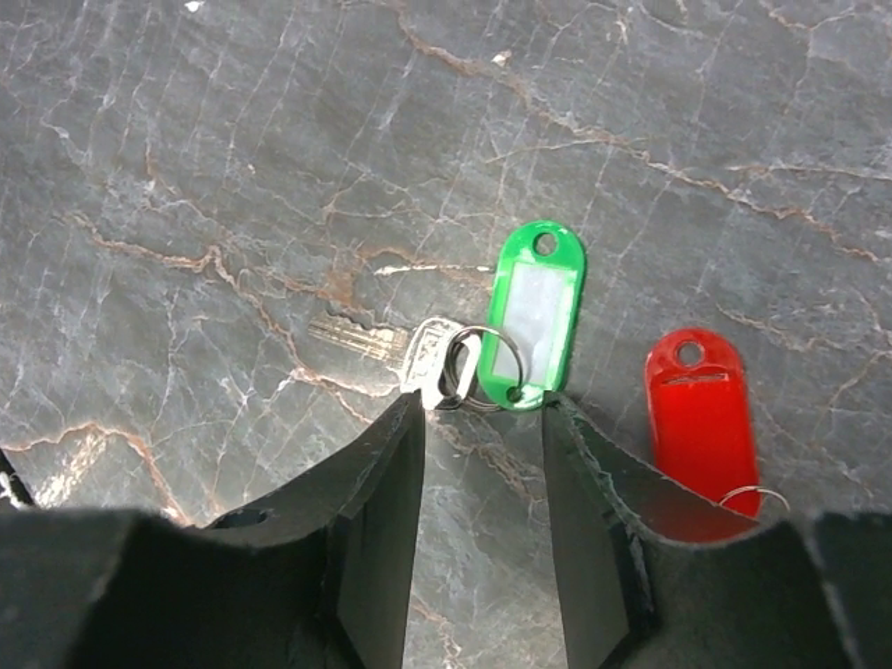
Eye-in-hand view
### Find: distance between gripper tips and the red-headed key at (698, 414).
51 mm

